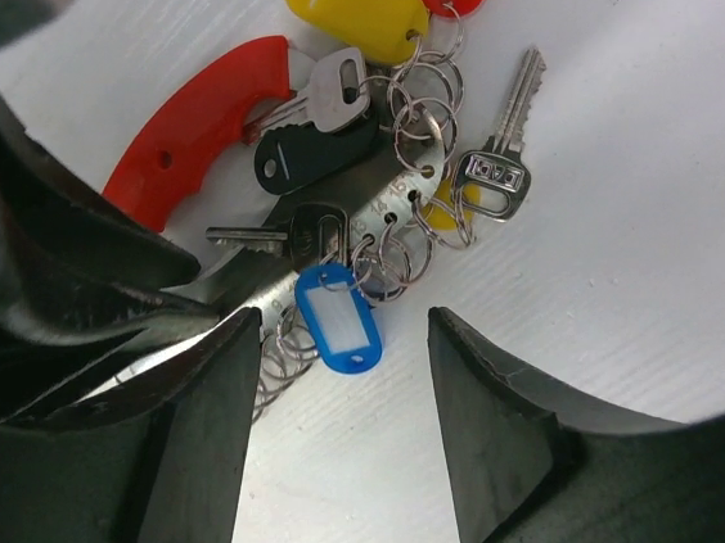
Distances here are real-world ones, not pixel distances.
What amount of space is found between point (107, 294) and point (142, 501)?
65mm

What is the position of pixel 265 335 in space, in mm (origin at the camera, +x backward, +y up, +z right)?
(-182, -23, -35)

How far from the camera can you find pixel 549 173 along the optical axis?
0.523ft

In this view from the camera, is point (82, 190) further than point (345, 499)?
No

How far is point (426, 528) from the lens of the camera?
198 millimetres

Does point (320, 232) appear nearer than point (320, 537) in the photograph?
Yes

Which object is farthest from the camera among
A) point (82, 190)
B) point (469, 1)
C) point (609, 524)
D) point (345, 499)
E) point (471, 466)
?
point (345, 499)

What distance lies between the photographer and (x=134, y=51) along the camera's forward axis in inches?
6.70

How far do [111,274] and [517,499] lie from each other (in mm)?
131

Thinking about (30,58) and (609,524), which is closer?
(609,524)

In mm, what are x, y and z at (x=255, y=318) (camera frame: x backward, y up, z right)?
(-136, -13, -29)

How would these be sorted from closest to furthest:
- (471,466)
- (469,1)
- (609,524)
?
1. (609,524)
2. (471,466)
3. (469,1)

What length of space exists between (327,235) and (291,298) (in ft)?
0.09

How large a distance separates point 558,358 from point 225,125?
5.42 inches

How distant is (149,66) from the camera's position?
0.560 ft

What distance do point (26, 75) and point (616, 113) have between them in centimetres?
20.4

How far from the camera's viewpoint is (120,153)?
180 mm

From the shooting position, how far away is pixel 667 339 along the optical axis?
0.545 ft

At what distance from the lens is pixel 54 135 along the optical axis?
0.18 m

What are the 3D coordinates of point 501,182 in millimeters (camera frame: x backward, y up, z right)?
(-160, 28, 44)

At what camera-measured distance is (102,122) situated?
7.02 inches

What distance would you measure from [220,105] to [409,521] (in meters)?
0.17

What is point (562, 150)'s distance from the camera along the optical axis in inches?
6.19
